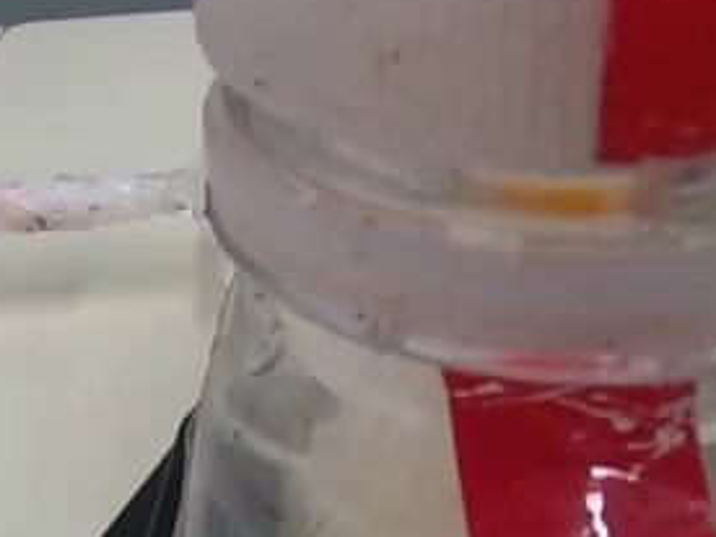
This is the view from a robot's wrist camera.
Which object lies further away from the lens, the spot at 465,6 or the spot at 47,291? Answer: spot at 47,291
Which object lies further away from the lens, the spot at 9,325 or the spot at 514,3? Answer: spot at 9,325
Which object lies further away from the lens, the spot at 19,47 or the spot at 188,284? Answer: spot at 19,47
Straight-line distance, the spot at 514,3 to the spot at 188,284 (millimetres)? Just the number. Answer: 279
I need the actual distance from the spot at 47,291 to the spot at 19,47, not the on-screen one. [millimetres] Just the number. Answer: 268
